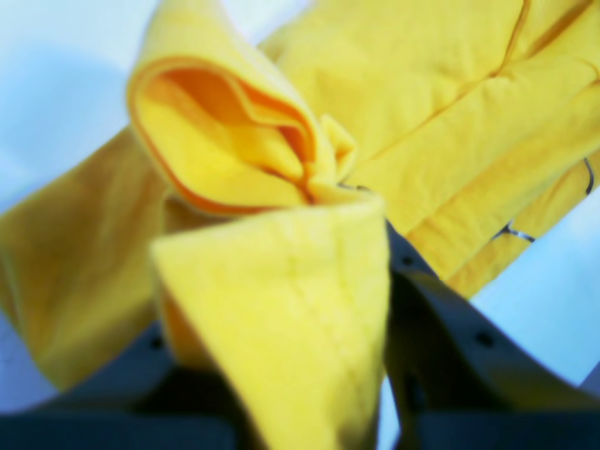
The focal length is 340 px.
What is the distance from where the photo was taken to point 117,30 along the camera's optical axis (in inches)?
6.14

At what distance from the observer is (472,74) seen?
17.7cm

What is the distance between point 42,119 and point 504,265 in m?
0.243

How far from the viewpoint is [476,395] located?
1.95 inches

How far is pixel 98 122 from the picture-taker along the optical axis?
0.156 meters

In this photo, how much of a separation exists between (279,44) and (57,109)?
0.101 m

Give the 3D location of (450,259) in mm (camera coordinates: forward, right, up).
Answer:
(180, 83, -19)

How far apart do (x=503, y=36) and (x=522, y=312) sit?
16.0 cm

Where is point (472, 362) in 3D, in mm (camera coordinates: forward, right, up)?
(52, 27, -22)

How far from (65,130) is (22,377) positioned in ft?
0.360

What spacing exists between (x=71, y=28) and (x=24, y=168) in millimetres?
64

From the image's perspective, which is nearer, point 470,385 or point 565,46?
point 470,385

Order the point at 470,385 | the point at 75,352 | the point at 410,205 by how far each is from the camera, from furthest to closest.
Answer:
1. the point at 410,205
2. the point at 75,352
3. the point at 470,385

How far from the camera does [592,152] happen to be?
0.614 feet

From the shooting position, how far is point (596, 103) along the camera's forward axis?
0.185 m

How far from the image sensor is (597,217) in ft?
0.676

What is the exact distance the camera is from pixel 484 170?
18.1cm

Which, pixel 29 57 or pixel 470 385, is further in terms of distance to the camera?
pixel 29 57

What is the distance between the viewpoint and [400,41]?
168 millimetres

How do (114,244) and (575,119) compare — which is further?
(575,119)

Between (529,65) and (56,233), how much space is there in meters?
0.240

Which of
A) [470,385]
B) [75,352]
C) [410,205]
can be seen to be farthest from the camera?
[410,205]

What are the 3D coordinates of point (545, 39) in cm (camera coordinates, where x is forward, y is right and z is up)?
(18.5, 14.1, 10.7)
